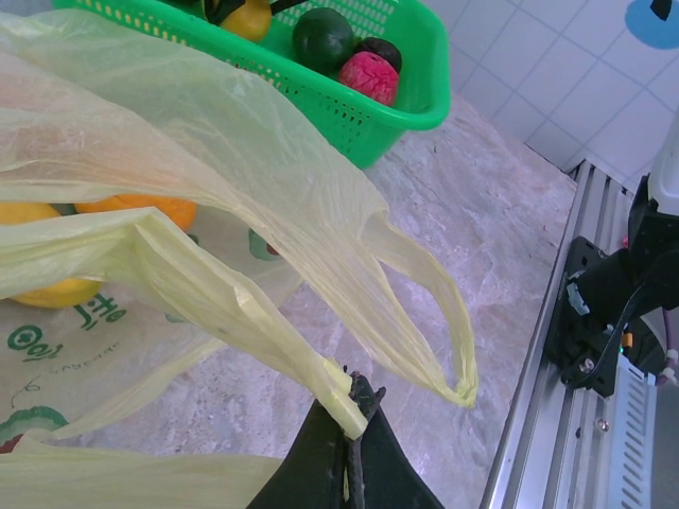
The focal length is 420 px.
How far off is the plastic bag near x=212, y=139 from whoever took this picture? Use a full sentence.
The camera's distance to the plastic bag near x=212, y=139 comes out to 27.0 cm.

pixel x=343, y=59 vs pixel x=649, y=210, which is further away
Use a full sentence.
Out of pixel x=343, y=59 and pixel x=649, y=210, the one further from the camera is pixel x=343, y=59.

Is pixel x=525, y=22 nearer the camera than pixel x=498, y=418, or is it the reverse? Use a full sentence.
Of pixel x=525, y=22 and pixel x=498, y=418, the lower depth value goes to pixel x=498, y=418.

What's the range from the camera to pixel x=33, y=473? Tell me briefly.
In camera coordinates, pixel x=33, y=473 has a depth of 19.6 cm.

